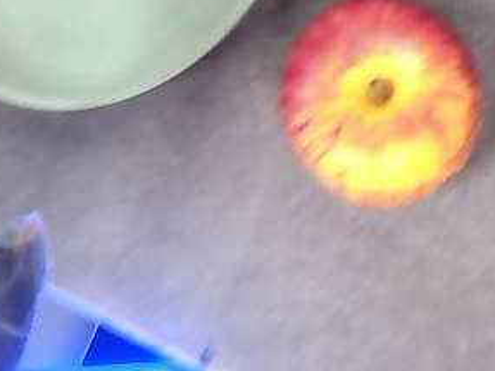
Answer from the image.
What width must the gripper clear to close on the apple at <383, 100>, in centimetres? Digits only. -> 6.4
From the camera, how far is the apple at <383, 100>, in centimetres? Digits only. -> 25.2
